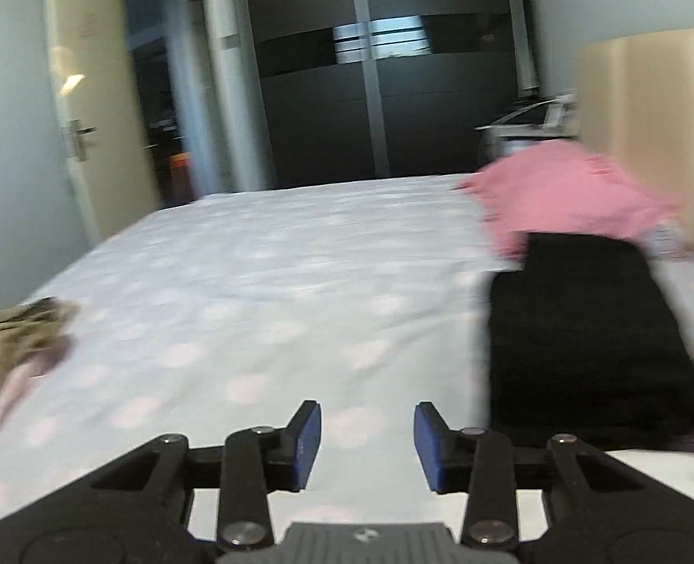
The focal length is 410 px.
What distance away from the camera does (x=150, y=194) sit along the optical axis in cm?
291.8

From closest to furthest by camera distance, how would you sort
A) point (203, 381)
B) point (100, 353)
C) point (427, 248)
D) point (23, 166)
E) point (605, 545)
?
1. point (605, 545)
2. point (203, 381)
3. point (100, 353)
4. point (427, 248)
5. point (23, 166)

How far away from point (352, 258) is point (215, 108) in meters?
3.592

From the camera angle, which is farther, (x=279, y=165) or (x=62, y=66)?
(x=279, y=165)

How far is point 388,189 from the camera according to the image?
1.512 metres

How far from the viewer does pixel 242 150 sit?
2.686 meters

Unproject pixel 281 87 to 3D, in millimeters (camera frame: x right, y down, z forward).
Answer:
(-432, -1262, 2517)

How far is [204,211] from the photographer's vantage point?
167.9cm

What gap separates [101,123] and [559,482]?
2.973 m

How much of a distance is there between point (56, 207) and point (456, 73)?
2.495 meters

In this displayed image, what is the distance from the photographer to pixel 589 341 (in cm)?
33.7

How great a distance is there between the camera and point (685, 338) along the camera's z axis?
0.328m

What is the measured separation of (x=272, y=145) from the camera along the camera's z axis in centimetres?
270.9

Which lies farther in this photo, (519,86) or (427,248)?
(519,86)

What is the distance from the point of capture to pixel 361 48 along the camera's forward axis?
2.313 metres

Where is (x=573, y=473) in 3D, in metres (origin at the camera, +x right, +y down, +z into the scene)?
(0.043, 0.036, 0.066)

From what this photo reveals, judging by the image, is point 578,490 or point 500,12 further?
point 500,12

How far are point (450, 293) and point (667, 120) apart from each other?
30.33 inches

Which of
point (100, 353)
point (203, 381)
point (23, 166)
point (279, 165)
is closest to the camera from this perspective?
point (203, 381)

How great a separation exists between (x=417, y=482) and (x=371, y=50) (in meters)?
2.507

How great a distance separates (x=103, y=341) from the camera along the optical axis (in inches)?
30.77

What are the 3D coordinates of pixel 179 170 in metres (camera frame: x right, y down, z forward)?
(-1.745, -1.178, 4.067)

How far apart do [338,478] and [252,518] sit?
0.400 metres
